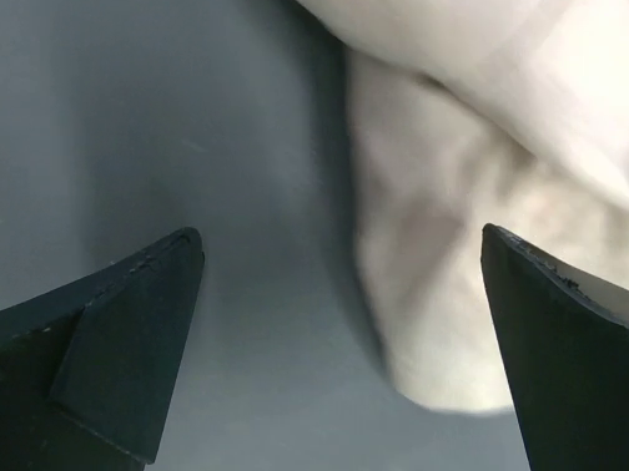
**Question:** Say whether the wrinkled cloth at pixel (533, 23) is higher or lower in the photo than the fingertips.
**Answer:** higher

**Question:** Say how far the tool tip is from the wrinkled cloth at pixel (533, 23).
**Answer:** ~9.2 centimeters

